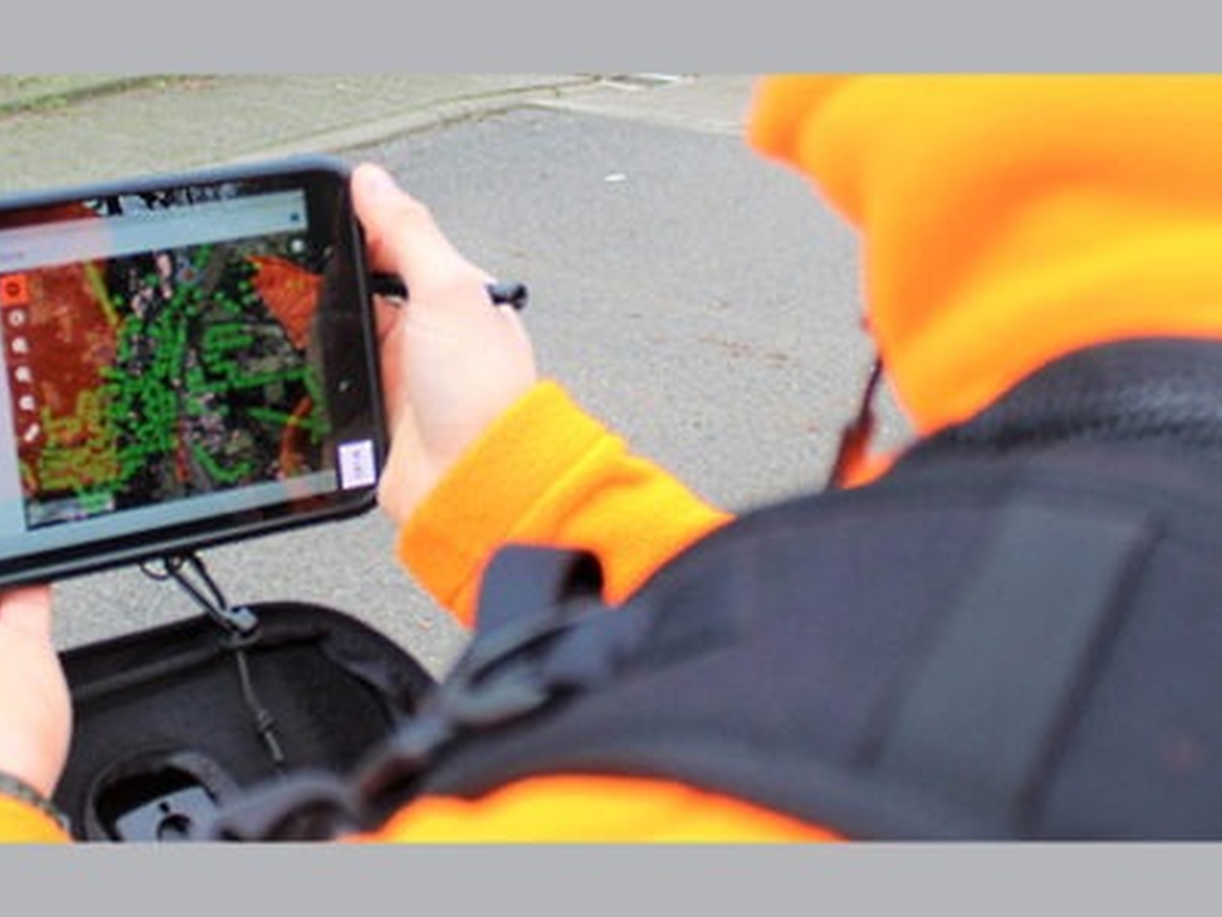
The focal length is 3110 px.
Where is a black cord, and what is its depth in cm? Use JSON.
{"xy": [230, 622], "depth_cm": 115.1}
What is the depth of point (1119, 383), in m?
0.676
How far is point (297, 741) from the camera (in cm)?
114.7
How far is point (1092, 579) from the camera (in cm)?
65.2
